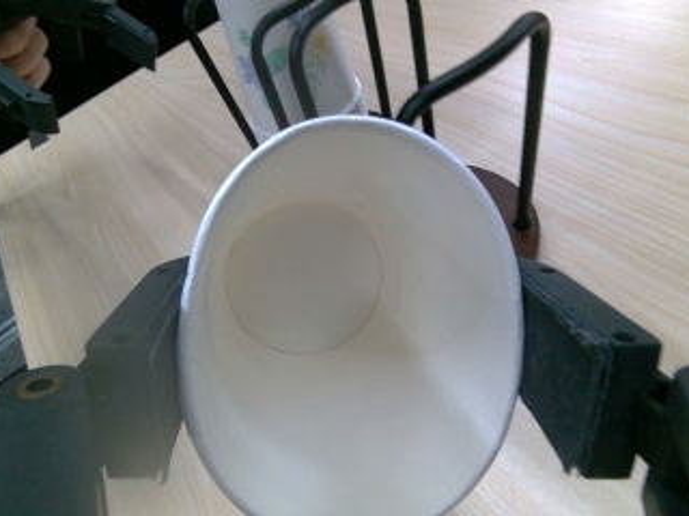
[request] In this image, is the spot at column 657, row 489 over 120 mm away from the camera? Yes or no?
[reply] no
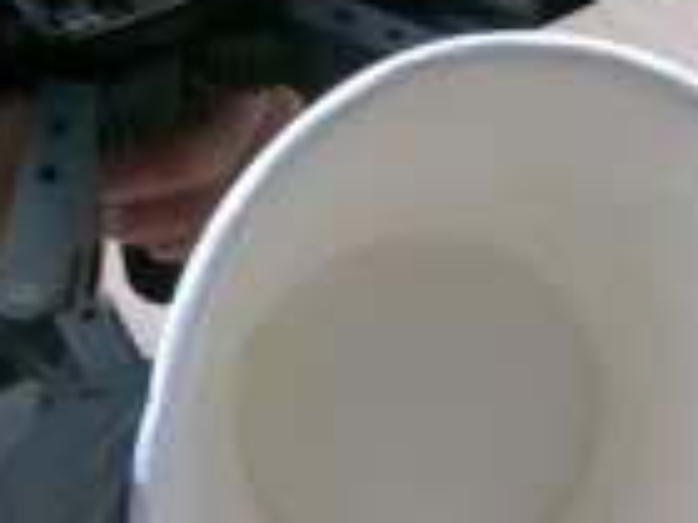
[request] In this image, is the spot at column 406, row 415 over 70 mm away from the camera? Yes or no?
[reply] yes
